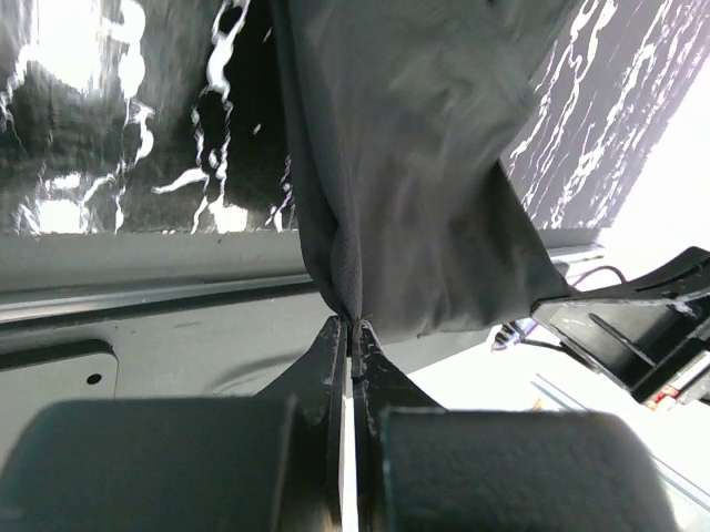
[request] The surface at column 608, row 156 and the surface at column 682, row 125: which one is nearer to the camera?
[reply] The surface at column 608, row 156
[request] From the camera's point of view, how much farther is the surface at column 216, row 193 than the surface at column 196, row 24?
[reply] 41 mm
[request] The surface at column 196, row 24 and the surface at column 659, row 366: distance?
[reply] 311 mm
